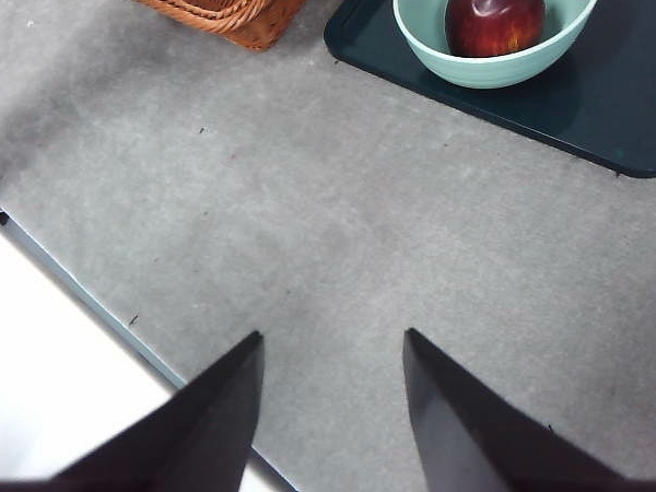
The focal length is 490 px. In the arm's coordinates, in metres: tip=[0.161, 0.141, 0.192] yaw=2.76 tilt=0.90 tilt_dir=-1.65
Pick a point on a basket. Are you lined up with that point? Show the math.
Basket: at (248, 6)
Where the gripper would land if lowered straight down: (438, 420)
Offset right in the picture ≈ -0.099 m
Offset up in the picture ≈ 0.271 m
Picture right, in the arm's axes = (cos(yaw), sin(yaw)) = (cos(2.76), sin(2.76)) = (-0.928, 0.372)
Picture up, in the arm's axes = (-sin(yaw), cos(yaw)) = (-0.372, -0.928)
Move = offset right × picture right + offset up × picture up = -0.099 × (-0.928, 0.372) + 0.271 × (-0.372, -0.928) = (-0.009, -0.288) m
Goal = tip + move = (0.161, 0.141) + (-0.009, -0.288) = (0.152, -0.147) m
Distance to move = √((-0.009)² + (-0.288)²) = 0.288 m
Lined up (within 0.02 m)? 0.288 ≥ 0.02, so no
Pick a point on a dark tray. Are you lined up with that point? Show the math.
Dark tray: at (600, 104)
Where the gripper would land if lowered straight down: (438, 420)
Offset right in the picture ≈ 0.117 m
Offset up in the picture ≈ 0.181 m
Picture right, in the arm's axes = (cos(yaw), sin(yaw)) = (cos(2.76), sin(2.76)) = (-0.928, 0.372)
Picture up, in the arm's axes = (-sin(yaw), cos(yaw)) = (-0.372, -0.928)
Move = offset right × picture right + offset up × picture up = 0.117 × (-0.928, 0.372) + 0.181 × (-0.372, -0.928) = (-0.176, -0.124) m
Goal = tip + move = (0.161, 0.141) + (-0.176, -0.124) = (-0.015, 0.017) m
Distance to move = √((-0.176)² + (-0.124)²) = 0.215 m
Lined up (within 0.02 m)? 0.215 ≥ 0.02, so no
